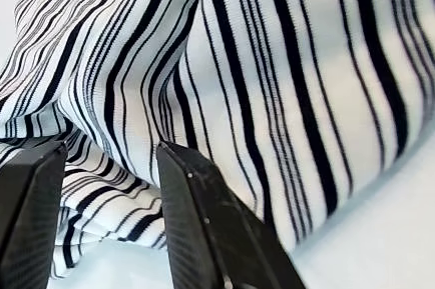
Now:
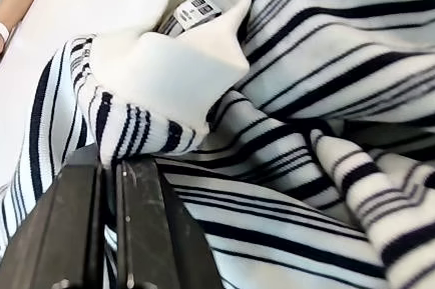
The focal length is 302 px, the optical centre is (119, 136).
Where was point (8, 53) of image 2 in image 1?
out of view
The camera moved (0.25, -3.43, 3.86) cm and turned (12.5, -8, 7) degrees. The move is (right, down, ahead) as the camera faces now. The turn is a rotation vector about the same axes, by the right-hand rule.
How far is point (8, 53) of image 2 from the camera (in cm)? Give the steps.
In image 1: out of view, so can't triangulate
Depth: about 68.0 cm
